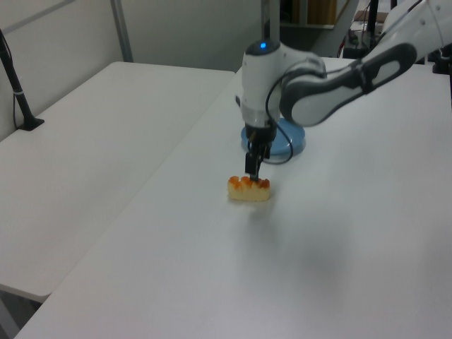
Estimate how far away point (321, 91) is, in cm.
79.0
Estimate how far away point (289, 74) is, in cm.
85.1
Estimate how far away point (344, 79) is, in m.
0.778
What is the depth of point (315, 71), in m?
0.834
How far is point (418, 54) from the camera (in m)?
0.772
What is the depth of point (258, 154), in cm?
100.9
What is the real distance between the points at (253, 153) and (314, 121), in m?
0.206
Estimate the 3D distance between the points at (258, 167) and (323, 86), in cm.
29.6
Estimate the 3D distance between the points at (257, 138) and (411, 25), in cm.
38.3
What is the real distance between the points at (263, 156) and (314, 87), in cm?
26.9
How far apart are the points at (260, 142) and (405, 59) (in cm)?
35.3
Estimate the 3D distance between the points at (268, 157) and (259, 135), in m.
0.160
